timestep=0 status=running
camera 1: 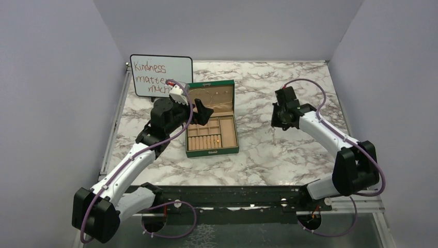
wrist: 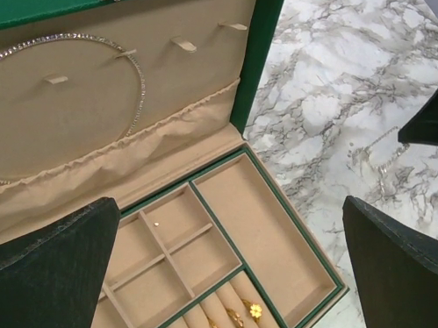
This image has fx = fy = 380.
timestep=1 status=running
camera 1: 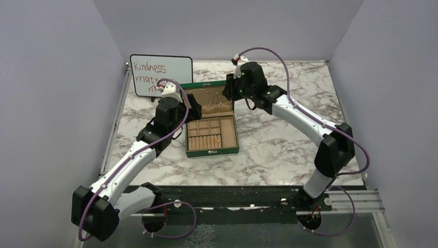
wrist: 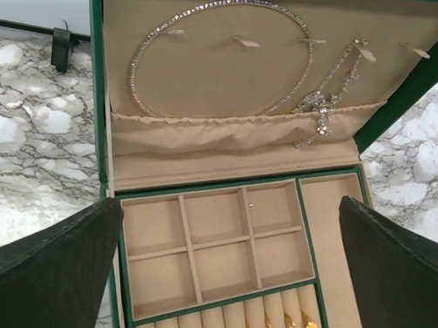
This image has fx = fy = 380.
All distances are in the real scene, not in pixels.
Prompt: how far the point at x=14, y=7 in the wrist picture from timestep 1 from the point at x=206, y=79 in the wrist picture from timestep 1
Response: about 7.5 in

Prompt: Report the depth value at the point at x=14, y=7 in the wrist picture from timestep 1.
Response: about 12.2 in

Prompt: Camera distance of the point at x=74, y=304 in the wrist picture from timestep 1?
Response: about 4.4 in

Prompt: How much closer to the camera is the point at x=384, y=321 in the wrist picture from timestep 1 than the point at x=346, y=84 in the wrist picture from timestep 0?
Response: 16.8 in

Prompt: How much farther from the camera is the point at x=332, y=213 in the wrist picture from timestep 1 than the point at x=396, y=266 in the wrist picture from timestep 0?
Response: 9.5 in

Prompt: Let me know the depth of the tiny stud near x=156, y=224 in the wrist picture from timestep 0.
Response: about 12.6 in

